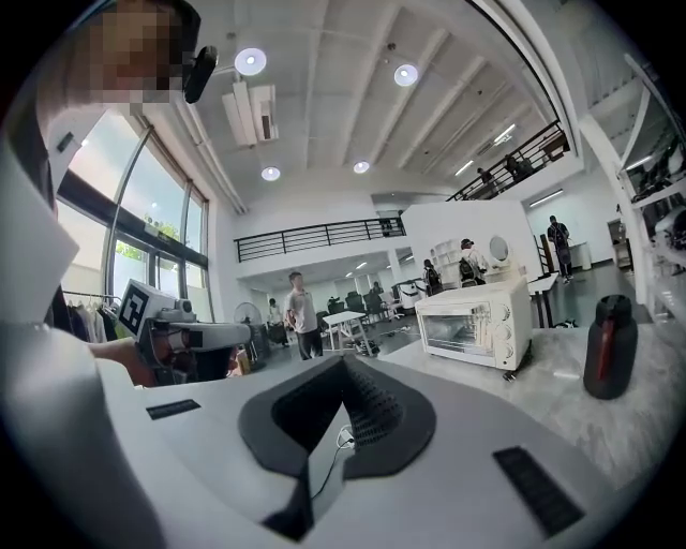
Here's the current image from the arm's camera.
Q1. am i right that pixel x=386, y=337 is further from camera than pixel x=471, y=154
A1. No.

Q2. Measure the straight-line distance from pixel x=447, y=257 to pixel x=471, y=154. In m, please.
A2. 4.83 m.

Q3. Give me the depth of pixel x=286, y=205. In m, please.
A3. 5.08 m.

